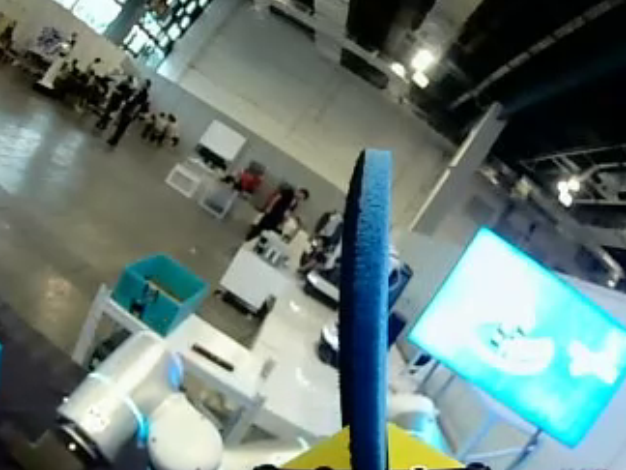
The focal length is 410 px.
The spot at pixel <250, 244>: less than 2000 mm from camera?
No
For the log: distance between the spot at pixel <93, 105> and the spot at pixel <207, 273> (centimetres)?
Roughly 606 cm.
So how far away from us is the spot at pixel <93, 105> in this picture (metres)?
It's roughly 8.09 m from the lens.
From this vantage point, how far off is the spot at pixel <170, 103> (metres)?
It's roughly 8.58 m from the lens.
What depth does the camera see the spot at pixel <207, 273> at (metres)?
The depth is 4.86 m.
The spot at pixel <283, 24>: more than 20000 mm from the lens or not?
No
